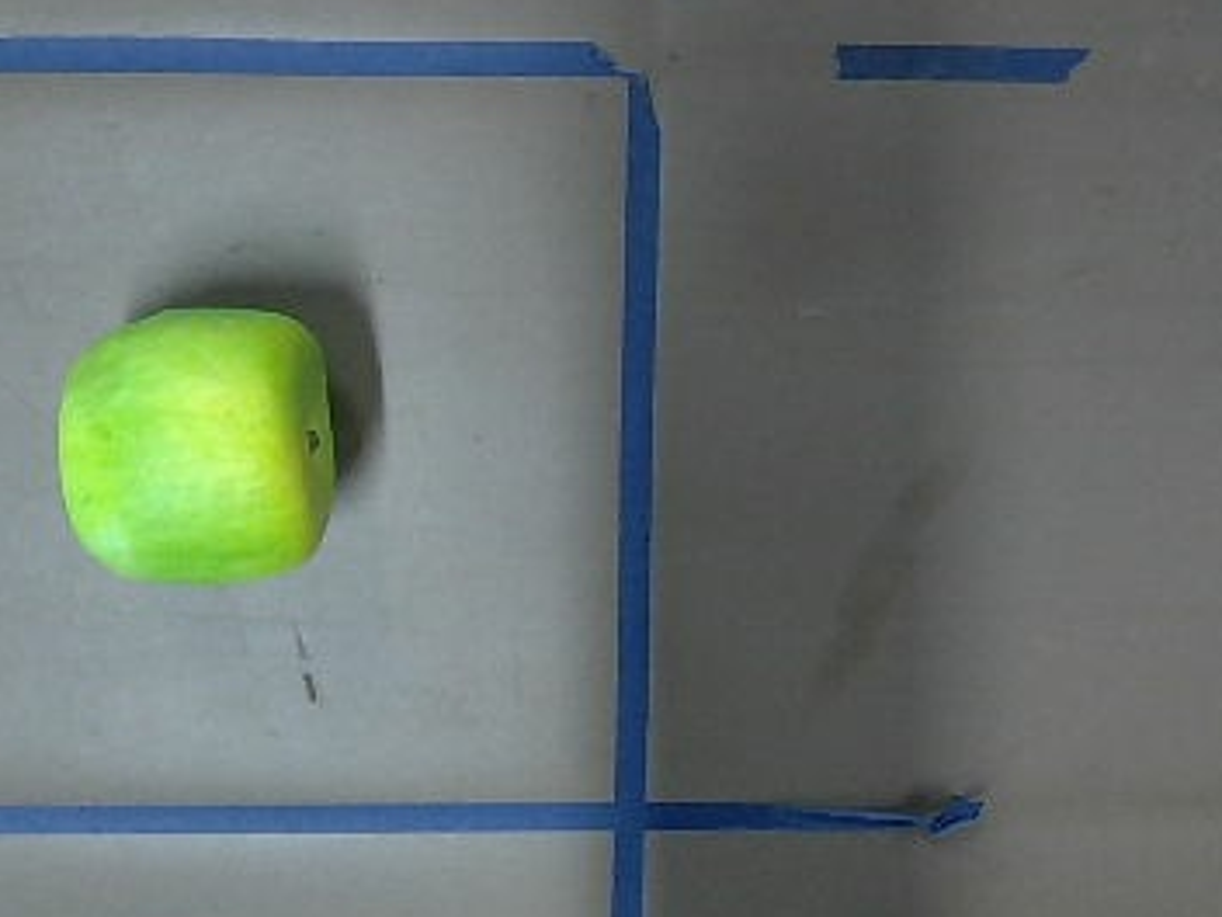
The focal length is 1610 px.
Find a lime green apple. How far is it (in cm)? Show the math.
Pixel: (196, 449)
Edge pixels: (57, 446), (335, 446)
Apparent span = 335 - 57 = 278 px
Real span ≈ 7.4 cm
Depth = focal length * real span / apparent span = 1610 * 7.4 / 278 = 42.9 cm
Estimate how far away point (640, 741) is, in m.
0.511
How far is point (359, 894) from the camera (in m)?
0.520
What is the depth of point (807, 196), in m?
0.475
